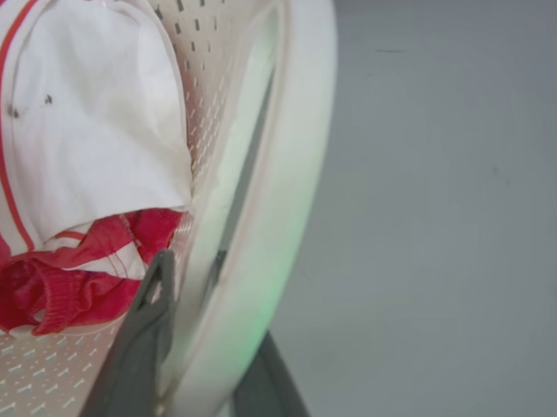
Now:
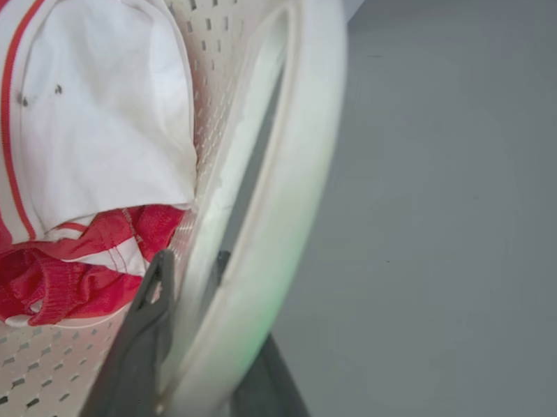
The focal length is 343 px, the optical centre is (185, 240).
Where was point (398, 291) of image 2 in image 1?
[389, 382]
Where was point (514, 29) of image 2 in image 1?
[521, 42]
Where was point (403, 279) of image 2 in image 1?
[395, 366]
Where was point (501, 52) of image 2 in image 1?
[507, 71]
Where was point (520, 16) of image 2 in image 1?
[527, 26]
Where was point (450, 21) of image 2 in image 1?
[446, 33]
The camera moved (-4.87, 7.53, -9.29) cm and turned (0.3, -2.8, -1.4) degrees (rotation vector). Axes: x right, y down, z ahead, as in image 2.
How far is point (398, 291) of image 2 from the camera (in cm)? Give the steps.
Same point in image 1: (389, 382)
Lens distortion: small
With the camera's turn undone = (389, 382) rotated by (-0.3, 2.8, 1.4) degrees = (409, 394)
Parallax in y = 394 − 291 = 103 px
Pixels from centre = 394 − 240 = 154 px
Depth = (focal length × move down − pixels from centre × move ahead) ÷ parallax = (343 × 7.53 − 154 × (-9.29)) ÷ 103 = (2582.79 − (-1430.66)) ÷ 103 = 4013.45 ÷ 103 = 39.0 cm
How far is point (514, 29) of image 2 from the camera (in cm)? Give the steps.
Same point in image 1: (521, 42)
Lens distortion: too large to triangulate
Estimated depth ≈ 42.5 cm
